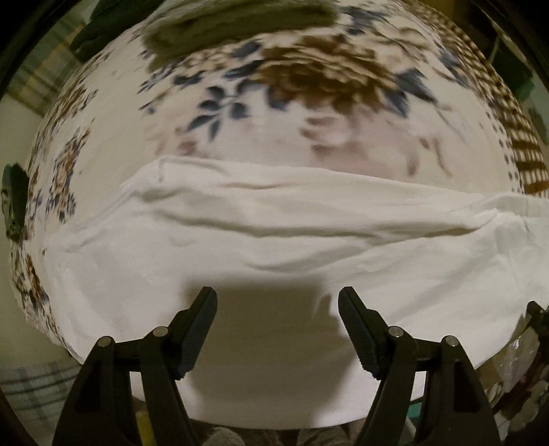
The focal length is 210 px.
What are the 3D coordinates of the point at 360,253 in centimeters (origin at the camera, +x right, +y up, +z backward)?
(5.1, -1.2, -12.1)

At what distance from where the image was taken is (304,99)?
163 mm

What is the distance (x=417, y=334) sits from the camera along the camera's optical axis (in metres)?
0.11

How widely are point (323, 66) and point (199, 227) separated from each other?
0.660 ft

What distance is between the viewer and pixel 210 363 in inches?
5.00

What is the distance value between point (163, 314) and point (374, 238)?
0.16 m

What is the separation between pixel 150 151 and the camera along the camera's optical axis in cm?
18.8

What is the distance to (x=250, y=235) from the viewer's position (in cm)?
13.2

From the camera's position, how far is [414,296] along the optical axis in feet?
0.37

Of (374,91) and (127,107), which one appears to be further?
(127,107)

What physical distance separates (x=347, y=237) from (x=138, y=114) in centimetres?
29.0

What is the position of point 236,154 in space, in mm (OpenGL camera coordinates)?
(-34, 67, -168)

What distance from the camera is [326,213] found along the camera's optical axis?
0.414ft

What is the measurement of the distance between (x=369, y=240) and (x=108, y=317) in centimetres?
23.8

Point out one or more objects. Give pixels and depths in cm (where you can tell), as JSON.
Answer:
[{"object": "olive-green garment", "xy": [233, 24]}, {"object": "floral bedspread", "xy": [240, 137], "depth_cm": 17.0}, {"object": "white pants", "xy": [274, 247], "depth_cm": 12.9}]

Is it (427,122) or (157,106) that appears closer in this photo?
(427,122)

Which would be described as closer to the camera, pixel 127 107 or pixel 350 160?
pixel 350 160

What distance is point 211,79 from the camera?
189 millimetres
